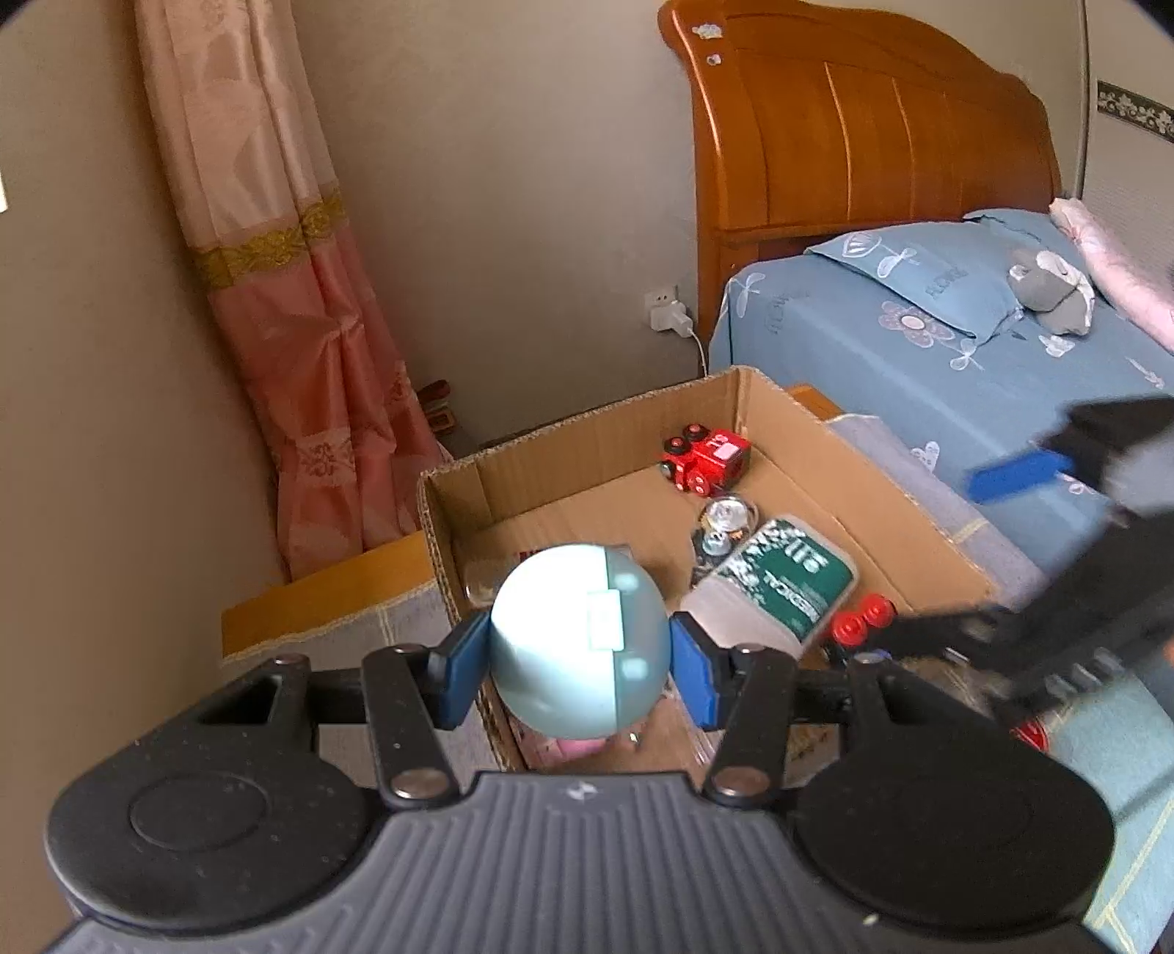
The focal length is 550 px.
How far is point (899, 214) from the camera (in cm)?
106.3
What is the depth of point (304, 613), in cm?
34.9
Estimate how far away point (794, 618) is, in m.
0.248
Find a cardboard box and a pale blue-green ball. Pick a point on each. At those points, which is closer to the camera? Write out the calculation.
Cardboard box: pixel (910, 507), depth ≈ 26.7 cm
Pale blue-green ball: pixel (580, 639), depth ≈ 13.0 cm
Comparison: 13.0 < 26.7
Answer: pale blue-green ball
